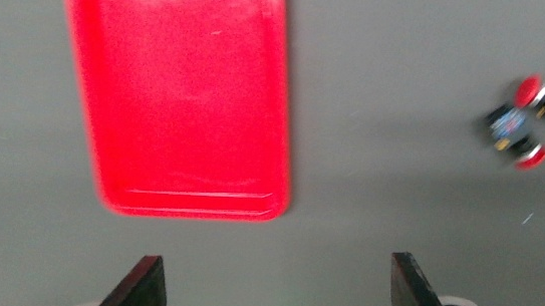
<question>How much should the claw move across and up or down to aim at the red tray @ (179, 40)?
A: left: 0.150 metres, down: 0.150 metres
B: right: 0.150 metres, up: 0.150 metres
C: left: 0.150 metres, up: 0.150 metres
D: right: 0.150 metres, down: 0.150 metres</question>
<answer>C</answer>
<question>how far is the red tray in front of gripper along the direction its pointing
A: 0.978 metres
B: 0.345 metres
C: 0.581 metres</question>
<answer>B</answer>
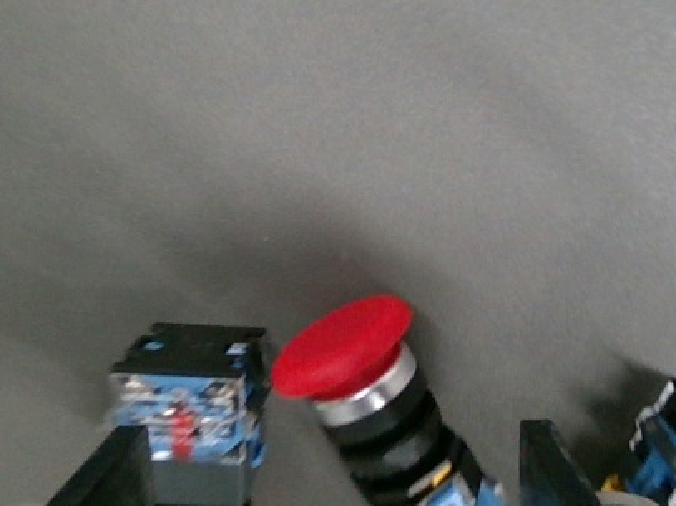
<question>How much should the claw move across and up or down to aim at the red button @ (349, 347)?
A: right: 0.004 metres, down: 0.035 metres
B: right: 0.004 metres, up: 0.035 metres</question>
<answer>B</answer>
